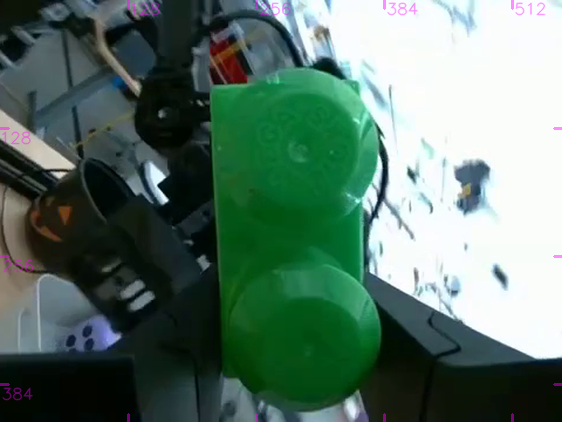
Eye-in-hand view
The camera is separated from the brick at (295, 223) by 0.08 meters.
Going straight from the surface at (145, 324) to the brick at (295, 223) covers 0.03 meters.
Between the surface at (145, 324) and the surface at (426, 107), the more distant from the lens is the surface at (426, 107).
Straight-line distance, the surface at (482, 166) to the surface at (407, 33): 1.53 meters.
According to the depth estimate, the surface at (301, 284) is 0.07 meters from the camera.
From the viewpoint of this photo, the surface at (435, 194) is 4.46 meters away.
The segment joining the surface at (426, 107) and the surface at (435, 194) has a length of 0.97 meters.
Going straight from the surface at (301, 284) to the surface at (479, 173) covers 4.30 meters.
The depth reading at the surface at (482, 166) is 3.84 meters.
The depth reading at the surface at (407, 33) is 3.95 meters.
